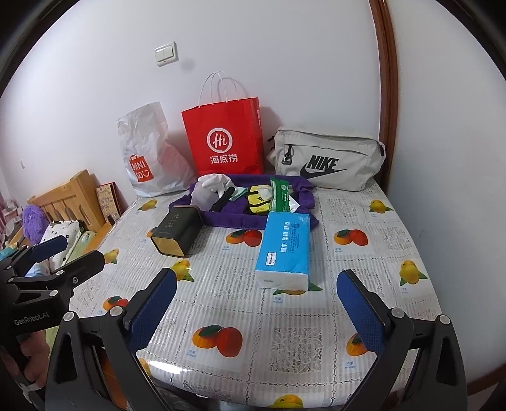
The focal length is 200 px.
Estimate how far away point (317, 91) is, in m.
0.562
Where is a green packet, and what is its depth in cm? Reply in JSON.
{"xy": [280, 203], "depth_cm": 46.9}
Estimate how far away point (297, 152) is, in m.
0.564
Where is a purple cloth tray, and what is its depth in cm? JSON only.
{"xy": [232, 216], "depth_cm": 46.2}
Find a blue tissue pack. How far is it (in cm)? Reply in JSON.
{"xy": [281, 267], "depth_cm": 30.3}
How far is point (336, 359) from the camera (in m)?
0.213
